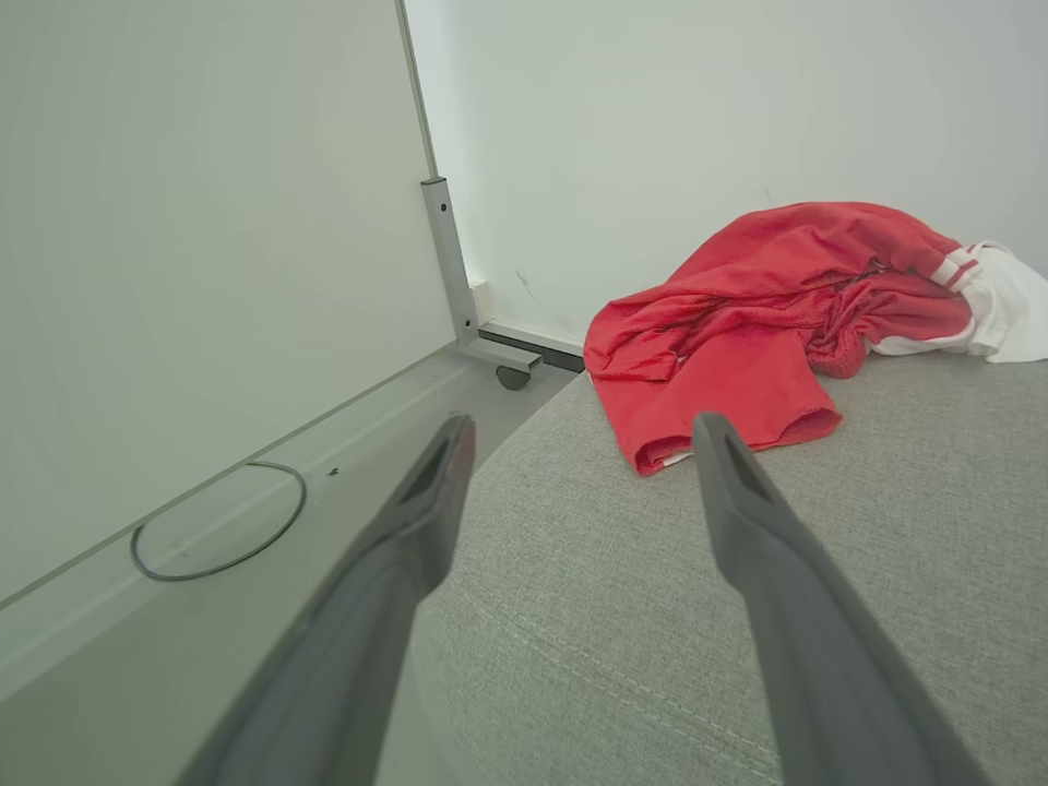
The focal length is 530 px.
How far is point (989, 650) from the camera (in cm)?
20.0
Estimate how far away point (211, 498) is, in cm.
79.4
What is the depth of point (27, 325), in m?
0.511
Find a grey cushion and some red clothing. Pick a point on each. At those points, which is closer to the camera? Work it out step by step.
Grey cushion: at (1035, 500), depth: about 24.2 cm
Red clothing: at (801, 285), depth: about 33.7 cm
Comparison: 24.2 < 33.7
Closer to the camera: grey cushion
